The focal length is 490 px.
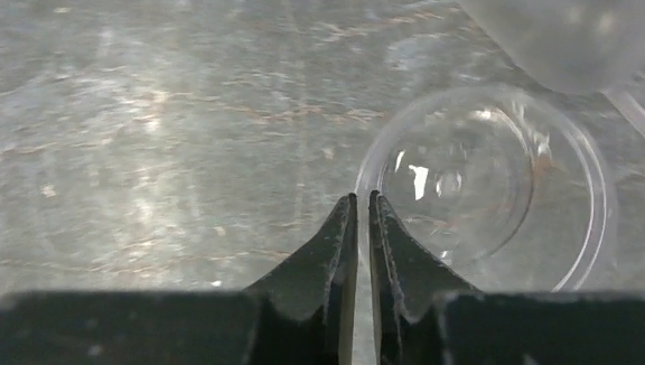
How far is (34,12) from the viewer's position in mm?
199

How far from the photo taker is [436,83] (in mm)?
198

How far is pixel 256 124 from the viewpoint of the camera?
20.5 centimetres

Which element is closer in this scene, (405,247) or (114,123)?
(405,247)

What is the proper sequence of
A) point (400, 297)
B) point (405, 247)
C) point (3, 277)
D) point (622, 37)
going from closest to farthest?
point (400, 297), point (405, 247), point (622, 37), point (3, 277)

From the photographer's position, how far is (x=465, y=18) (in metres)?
0.193

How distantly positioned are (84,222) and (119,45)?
0.249 ft

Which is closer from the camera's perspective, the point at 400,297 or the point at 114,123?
the point at 400,297

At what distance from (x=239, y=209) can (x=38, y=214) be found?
0.274 feet

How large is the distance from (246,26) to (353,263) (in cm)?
13.5

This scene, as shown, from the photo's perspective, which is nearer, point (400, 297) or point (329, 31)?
point (400, 297)

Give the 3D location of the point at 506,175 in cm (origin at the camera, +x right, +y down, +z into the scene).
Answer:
(8.1, -0.3, 20.6)

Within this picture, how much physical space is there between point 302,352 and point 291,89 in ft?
0.534

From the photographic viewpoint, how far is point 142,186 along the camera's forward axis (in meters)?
0.212

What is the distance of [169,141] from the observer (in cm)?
20.7

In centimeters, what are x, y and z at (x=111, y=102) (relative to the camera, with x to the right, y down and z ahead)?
(-8.6, -3.3, 20.5)

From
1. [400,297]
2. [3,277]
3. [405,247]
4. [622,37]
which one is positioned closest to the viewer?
[400,297]

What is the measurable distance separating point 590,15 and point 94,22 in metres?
0.204

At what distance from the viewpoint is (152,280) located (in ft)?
0.721

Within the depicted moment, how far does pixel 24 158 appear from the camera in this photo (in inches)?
8.31

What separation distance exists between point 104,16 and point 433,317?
0.205 metres

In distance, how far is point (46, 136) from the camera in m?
0.209

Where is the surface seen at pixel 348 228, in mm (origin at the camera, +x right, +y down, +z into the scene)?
(7, 11, 116)
